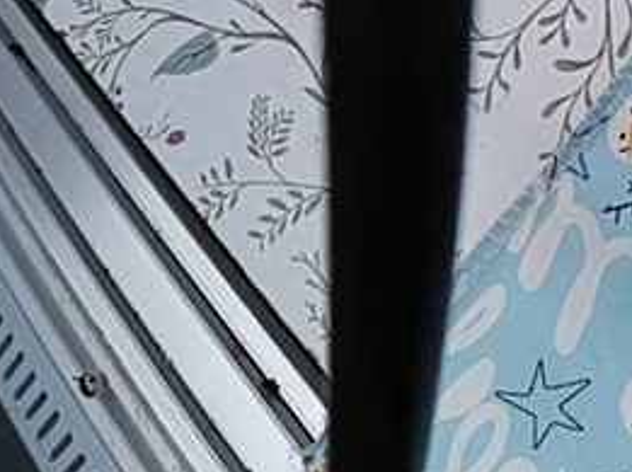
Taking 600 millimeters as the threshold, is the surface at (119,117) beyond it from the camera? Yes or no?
no
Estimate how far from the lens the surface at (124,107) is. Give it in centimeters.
about 32.9 centimeters
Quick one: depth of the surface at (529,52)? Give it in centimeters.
about 25.3 centimeters
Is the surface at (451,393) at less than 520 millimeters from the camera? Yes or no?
yes
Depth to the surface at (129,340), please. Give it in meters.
about 0.318 meters
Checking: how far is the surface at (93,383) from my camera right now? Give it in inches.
about 12.7 inches
